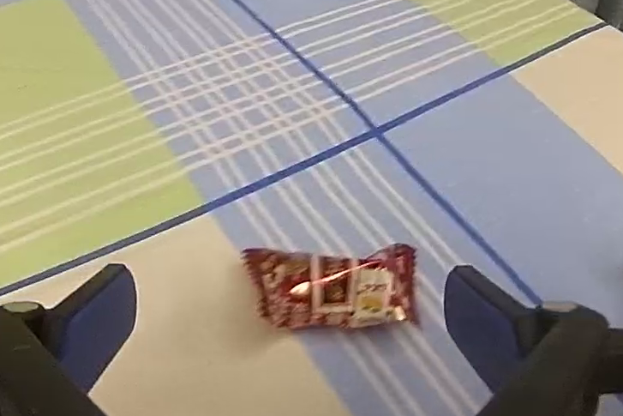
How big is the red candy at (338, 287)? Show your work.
Physical span ≈ 4.7 cm
Opposite edges: (257, 290), (413, 285)
Span in the image = √((413 - 257)² + (290 - 285)²) = 156 px
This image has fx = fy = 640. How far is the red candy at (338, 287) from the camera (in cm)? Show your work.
Distance from the camera = focal length × physical span / span in the image = 640 × 4.7 / 156 = 19.3 cm
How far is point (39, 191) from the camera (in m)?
0.220
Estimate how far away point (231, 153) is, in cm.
23.9
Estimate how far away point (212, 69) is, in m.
0.275
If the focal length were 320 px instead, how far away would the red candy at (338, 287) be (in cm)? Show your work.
Distance from the camera = focal length × physical span / span in the image = 320 × 4.7 / 156 = 9.6 cm
